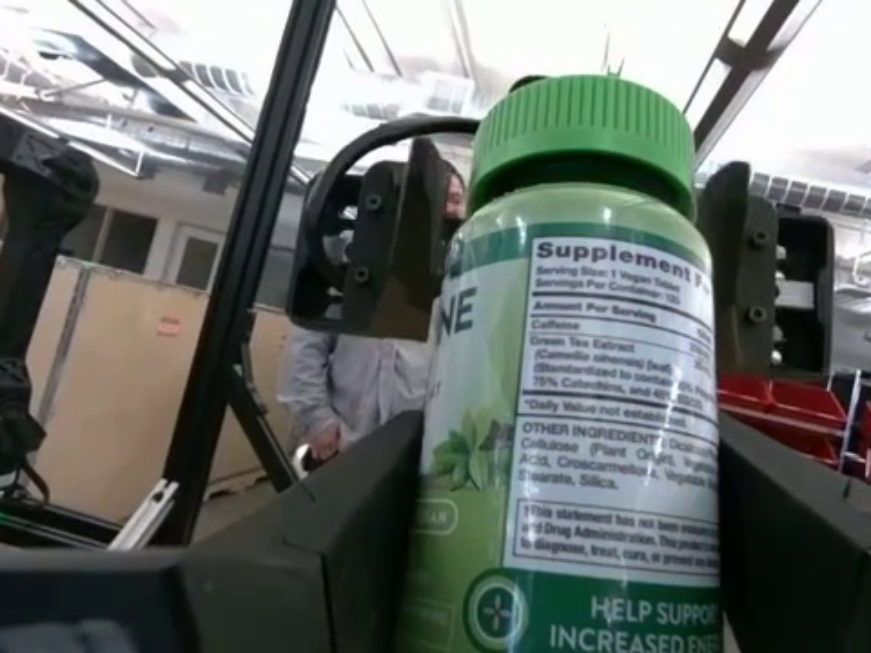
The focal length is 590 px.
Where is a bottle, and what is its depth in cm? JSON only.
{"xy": [563, 559], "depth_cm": 6.9}
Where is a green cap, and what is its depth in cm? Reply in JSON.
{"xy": [583, 115], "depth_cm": 9.5}
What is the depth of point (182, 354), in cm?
240.0
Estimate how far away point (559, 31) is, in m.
3.109
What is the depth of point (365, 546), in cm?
7.1
